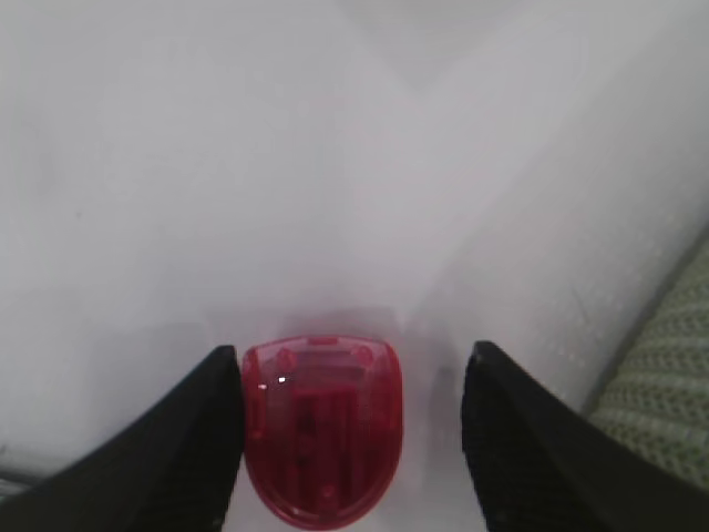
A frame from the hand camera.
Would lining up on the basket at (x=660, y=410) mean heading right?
Yes

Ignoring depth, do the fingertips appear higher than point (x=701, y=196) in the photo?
No

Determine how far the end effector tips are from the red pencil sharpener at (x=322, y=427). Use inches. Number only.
0.6

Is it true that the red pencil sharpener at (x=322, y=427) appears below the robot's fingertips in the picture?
Yes

